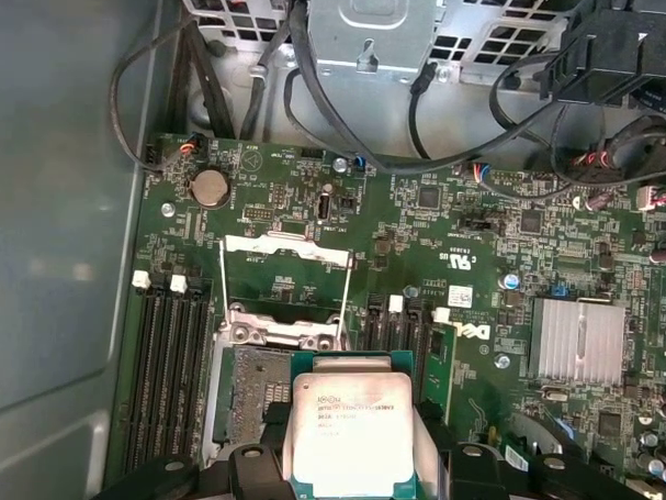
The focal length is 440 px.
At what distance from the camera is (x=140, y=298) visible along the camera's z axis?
9.48 inches

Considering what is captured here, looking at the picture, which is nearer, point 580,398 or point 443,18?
point 443,18

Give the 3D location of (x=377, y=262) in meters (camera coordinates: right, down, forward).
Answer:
(0.025, 0.007, 0.243)

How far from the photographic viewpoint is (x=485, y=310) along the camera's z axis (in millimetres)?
241

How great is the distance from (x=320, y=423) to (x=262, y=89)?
0.199m

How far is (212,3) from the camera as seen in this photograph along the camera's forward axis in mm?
225

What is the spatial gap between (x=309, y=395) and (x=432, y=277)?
11.5cm

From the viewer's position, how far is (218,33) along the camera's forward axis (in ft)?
0.832

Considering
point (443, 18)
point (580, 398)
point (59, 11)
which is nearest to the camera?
point (59, 11)

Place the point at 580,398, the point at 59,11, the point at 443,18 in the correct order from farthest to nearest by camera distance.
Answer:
the point at 580,398, the point at 443,18, the point at 59,11

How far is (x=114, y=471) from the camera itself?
237 millimetres

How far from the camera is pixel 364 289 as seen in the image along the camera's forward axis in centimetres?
24.2

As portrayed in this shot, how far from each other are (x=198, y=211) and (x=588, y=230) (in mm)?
220

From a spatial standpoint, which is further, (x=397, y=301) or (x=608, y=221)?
(x=608, y=221)

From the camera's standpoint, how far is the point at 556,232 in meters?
0.243

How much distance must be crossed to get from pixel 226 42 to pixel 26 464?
0.240 meters

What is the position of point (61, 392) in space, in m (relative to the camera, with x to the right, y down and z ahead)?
(-0.123, 0.065, 0.195)

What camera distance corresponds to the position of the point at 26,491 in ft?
0.600

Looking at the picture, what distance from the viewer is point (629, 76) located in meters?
0.174

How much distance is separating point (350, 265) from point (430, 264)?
4.5 cm

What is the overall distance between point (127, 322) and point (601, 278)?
0.264 meters

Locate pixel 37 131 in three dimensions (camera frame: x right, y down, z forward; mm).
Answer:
(-113, -45, 163)
